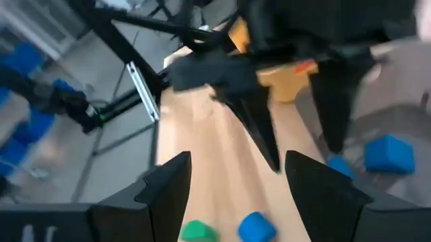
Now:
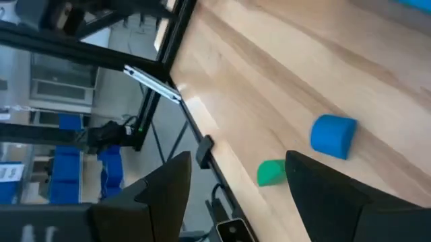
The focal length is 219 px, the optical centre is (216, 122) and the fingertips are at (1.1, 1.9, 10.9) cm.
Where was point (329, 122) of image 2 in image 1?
[258, 221]
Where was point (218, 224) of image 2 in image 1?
out of view
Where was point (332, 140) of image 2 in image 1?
[253, 237]
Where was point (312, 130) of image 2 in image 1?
[245, 219]
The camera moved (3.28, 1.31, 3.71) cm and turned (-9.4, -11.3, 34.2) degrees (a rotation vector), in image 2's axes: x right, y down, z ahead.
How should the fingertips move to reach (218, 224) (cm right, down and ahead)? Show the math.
Match in image 1: out of view, so can't triangulate
Depth ≈ 26.4 cm
Right of the camera ≈ 0.3 cm
Down from the camera ≈ 12.5 cm
From the fingertips = (right, down, depth) - fingertips = (0.3, 12.5, 26.4) - (1.1, 1.9, 10.9) = (-0.8, 10.6, 15.5) cm
Would closing now pinch that exact spot? no
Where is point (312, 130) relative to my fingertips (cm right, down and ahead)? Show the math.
Match in image 1: (245, 219)
Lens distortion: small
With the camera's turn undone = (245, 219) rotated by (9.4, 11.3, -34.2) degrees = (327, 140)
Parallax in x = 327 - 312 = 15 px
Pixels from centre = 327 - 216 = 111 px
Depth = (focal length × move right - pixels from centre × move ahead) / parallax = (219 × 3.28 - 111 × 3.71) / 15 = (718.32 - 411.81) / 15 = 306.51 / 15 = 20.4 cm
Right of the camera ≈ 9.1 cm
Down from the camera ≈ 0.7 cm
From the fingertips = (right, down, depth) - fingertips = (9.1, 0.7, 20.4) - (1.1, 1.9, 10.9) = (8.0, -1.2, 9.5) cm
Would closing now pinch that exact spot? no
